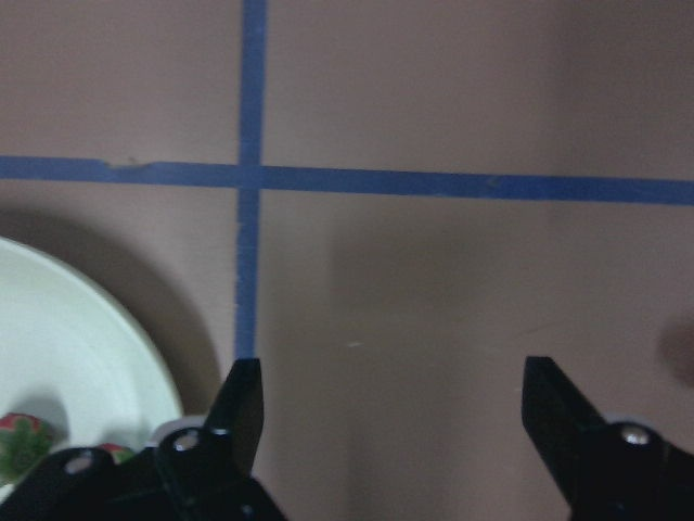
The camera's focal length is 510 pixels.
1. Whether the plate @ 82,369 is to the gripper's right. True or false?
False.
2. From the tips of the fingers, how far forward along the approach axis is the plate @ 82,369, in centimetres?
6 cm.
